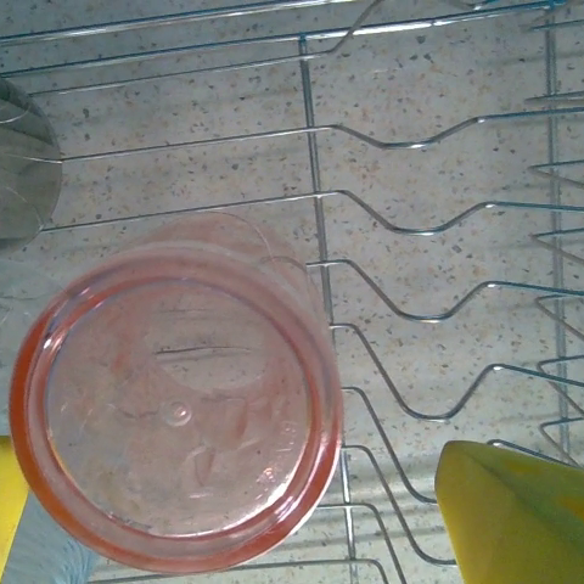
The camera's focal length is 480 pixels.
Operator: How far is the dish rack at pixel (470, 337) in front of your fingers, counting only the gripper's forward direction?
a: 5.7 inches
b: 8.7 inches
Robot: a
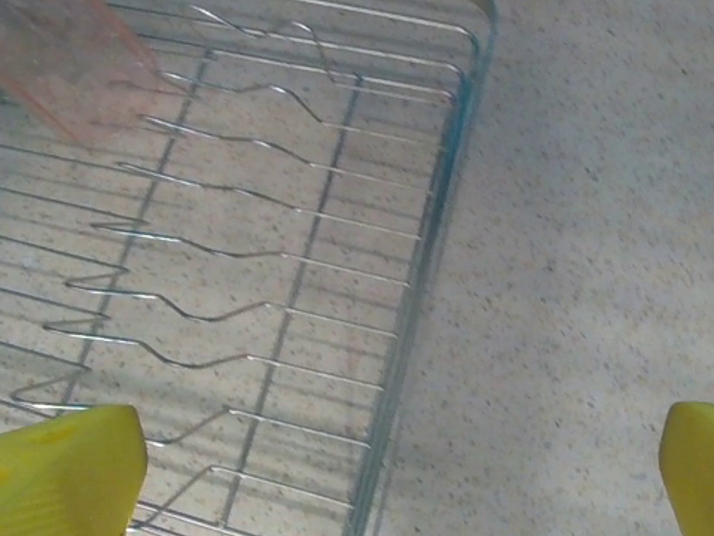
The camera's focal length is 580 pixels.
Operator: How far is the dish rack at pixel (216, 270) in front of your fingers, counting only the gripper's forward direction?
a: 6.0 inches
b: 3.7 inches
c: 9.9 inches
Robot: c
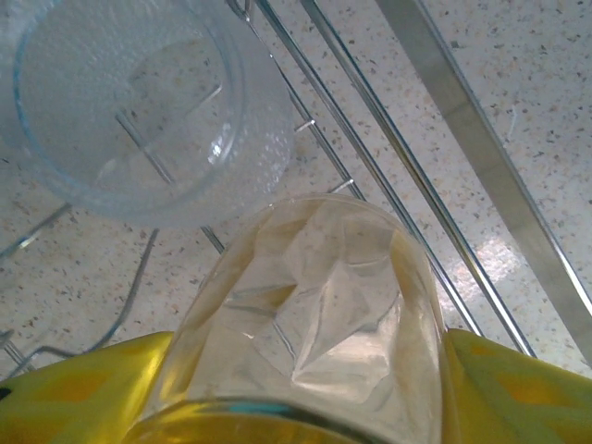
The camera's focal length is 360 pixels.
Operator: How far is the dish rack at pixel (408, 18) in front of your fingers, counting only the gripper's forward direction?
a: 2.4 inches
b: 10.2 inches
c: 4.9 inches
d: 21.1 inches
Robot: c
